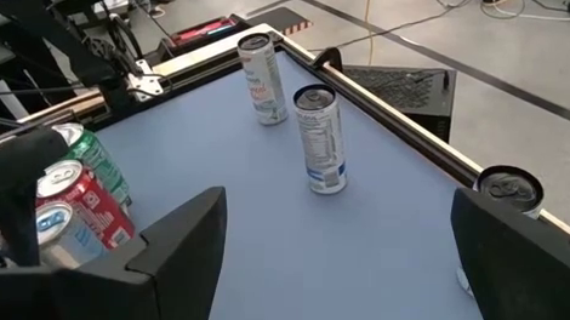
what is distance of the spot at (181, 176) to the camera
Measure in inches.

26.1 in

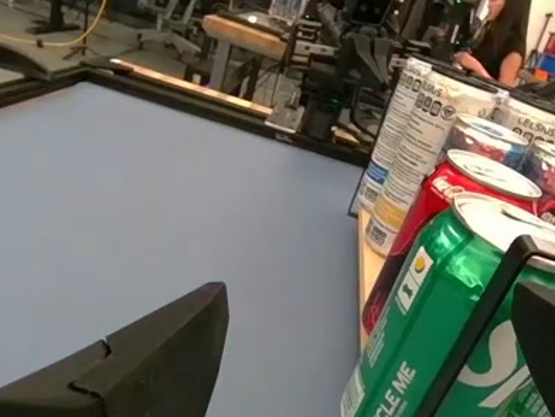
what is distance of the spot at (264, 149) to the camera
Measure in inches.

26.8 in

